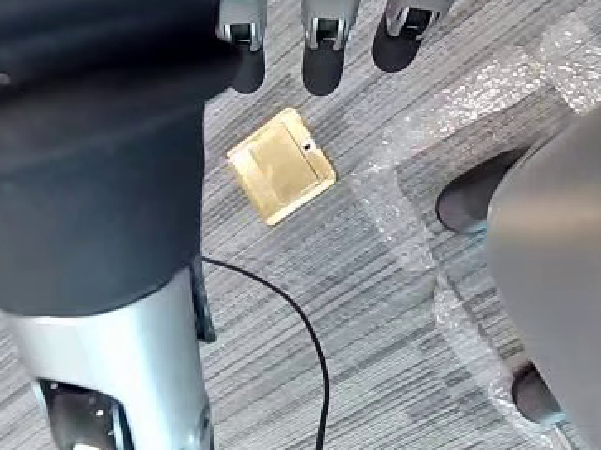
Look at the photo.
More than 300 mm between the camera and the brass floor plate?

Yes.

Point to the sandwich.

This image doesn't seem to have a sandwich in it.

